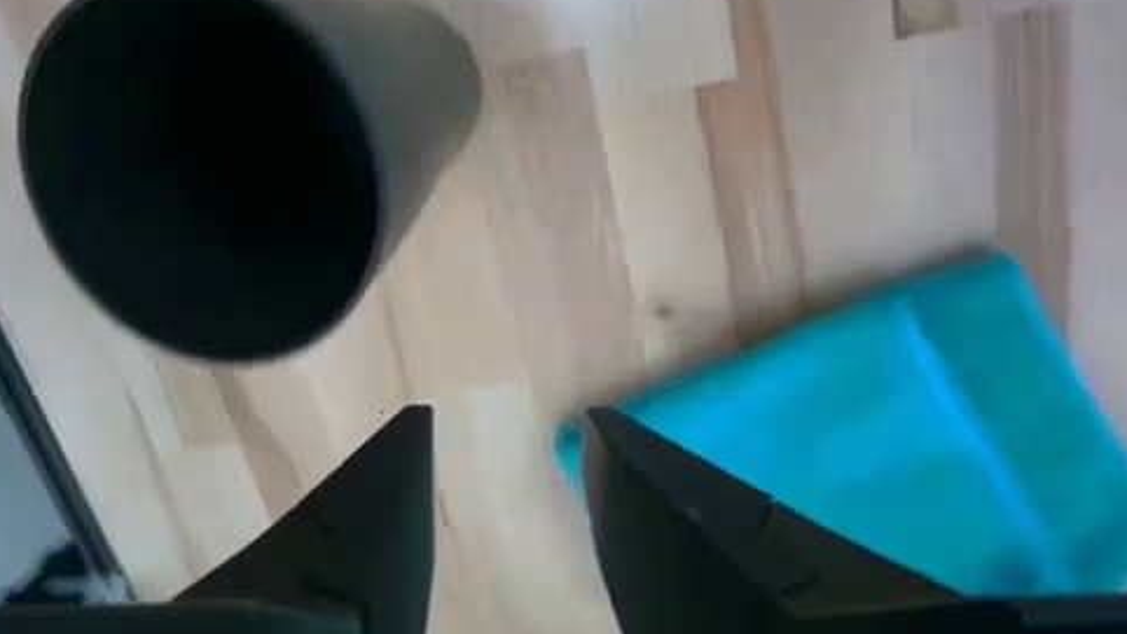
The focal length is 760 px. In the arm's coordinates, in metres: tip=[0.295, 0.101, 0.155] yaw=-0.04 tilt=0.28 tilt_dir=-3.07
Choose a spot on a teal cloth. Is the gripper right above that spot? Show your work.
Teal cloth: at (908, 417)
Spot straight below the gripper: (619, 188)
Offset right in the image: about 0.099 m
Offset up in the image: about -0.066 m
Image right, in the arm's axes = (cos(yaw), sin(yaw)) = (cos(-0.04), sin(-0.04)) = (0.999, -0.040)
Image up, in the arm's axes = (-sin(yaw), cos(yaw)) = (0.040, 0.999)
Move = offset right * image right + offset up * image up = 0.099 * (0.999, -0.040) + (-0.066) * (0.040, 0.999) = (0.096, -0.070) m
Target = tip + move = (0.295, 0.101) + (0.096, -0.070) = (0.391, 0.031) m
Length of the move = sqrt(0.096^2 + (-0.070)^2) = 0.119 m
Lined up (within 0.02 m)? 0.119 >= 0.02, so no
